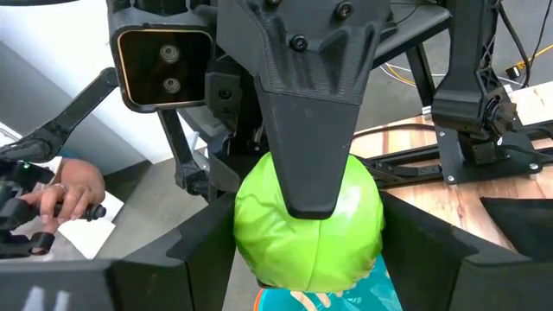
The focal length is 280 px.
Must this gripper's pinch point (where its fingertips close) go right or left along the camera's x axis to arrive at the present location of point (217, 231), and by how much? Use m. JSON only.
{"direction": "left", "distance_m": 0.029}

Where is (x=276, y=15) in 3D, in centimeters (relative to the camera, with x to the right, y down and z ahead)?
(-0.2, -4.1, 8.2)

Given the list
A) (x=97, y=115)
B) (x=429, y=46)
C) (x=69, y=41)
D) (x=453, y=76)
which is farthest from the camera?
(x=97, y=115)

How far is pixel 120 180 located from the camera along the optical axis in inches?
150.57

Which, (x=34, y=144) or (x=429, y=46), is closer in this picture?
(x=34, y=144)

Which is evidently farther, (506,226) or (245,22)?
(506,226)

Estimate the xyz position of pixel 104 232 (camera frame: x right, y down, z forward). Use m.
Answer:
(-2.074, 0.903, 3.264)

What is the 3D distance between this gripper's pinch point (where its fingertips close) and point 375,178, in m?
0.46

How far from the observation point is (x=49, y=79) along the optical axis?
9.832 ft

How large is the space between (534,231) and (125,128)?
12.776ft

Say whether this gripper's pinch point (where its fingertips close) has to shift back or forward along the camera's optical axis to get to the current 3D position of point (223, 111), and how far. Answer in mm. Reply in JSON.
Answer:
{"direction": "forward", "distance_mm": 30}

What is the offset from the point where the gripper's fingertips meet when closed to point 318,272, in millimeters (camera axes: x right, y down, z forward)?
(1, 17, -25)

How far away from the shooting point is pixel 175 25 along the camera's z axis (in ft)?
0.38

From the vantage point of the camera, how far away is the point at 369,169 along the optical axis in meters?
0.52

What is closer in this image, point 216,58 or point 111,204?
point 216,58

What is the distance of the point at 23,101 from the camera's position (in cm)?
291.3

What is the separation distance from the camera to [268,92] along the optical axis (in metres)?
0.08

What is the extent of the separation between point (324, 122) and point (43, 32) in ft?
11.52

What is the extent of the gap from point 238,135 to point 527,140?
1.571 feet

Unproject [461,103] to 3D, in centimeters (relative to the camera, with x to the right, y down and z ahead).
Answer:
(24.1, -7.0, 37.0)

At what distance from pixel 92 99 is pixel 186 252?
0.53m

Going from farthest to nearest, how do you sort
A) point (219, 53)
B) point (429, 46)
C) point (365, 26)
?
point (429, 46) > point (219, 53) > point (365, 26)

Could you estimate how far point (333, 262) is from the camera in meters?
0.08

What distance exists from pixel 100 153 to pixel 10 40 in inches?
57.58

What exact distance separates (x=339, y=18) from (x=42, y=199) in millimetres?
489

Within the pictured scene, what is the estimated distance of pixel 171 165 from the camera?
12.036 feet

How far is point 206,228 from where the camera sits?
0.07 metres
